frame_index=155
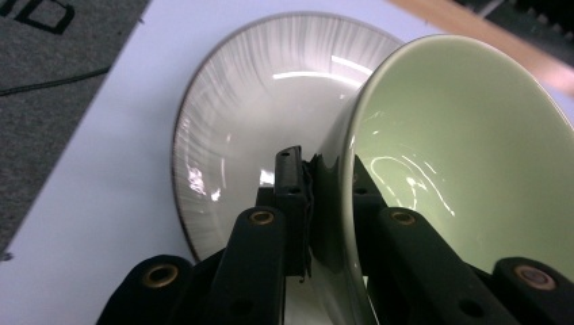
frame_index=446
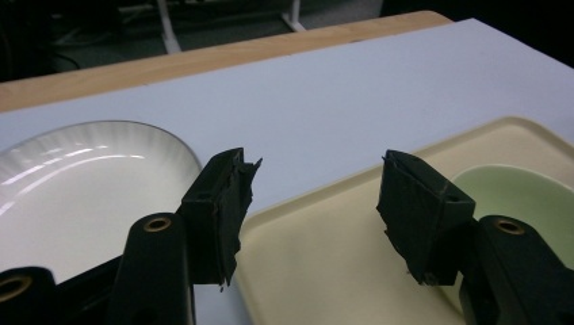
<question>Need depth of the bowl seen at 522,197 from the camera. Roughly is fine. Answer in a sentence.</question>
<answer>The camera is 224 millimetres from the bowl seen at 522,197.</answer>
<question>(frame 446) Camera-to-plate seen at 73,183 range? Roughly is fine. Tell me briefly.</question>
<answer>Close to 249 millimetres.</answer>
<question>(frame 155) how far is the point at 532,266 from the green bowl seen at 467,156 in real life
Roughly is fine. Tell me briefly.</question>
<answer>Roughly 108 millimetres in a straight line.</answer>
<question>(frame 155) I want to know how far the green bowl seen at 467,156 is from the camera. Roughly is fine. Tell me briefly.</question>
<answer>Depth: 152 millimetres.</answer>
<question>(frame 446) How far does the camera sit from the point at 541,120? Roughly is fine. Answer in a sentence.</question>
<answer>The camera is 370 millimetres from the point at 541,120.</answer>
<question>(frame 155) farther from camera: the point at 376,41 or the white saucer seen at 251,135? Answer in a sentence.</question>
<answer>The point at 376,41, it's more distant.</answer>
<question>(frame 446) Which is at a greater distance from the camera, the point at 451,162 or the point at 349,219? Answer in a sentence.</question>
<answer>The point at 451,162 is deeper.</answer>
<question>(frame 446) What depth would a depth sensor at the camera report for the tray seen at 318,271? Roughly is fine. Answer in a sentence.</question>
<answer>I'd estimate 220 millimetres.</answer>
